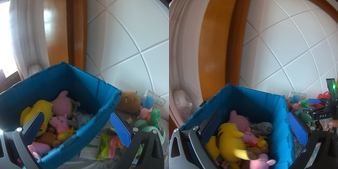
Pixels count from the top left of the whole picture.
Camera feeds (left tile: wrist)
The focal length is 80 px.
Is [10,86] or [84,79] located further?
[10,86]

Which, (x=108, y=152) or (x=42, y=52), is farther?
(x=42, y=52)

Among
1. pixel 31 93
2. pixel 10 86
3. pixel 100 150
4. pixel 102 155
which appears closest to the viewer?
pixel 102 155

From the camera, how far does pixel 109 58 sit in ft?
2.023

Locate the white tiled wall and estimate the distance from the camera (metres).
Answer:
[137,38], 0.403 metres

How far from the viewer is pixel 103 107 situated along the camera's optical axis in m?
0.244

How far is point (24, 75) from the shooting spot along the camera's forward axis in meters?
0.996

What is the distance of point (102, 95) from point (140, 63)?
1.348ft

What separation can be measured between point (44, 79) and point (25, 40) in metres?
1.012

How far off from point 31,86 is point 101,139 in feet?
1.670

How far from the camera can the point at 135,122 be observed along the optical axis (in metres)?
0.414

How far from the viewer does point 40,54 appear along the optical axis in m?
1.122

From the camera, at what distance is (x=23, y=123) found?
0.859 feet

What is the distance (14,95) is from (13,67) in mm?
1107

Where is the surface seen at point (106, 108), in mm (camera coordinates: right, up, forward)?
(71, -75, 240)

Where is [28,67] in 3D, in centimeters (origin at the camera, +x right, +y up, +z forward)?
(-91.3, 30.1, 106.7)

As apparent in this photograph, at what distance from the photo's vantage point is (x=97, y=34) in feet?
1.808

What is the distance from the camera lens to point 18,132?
0.049 meters
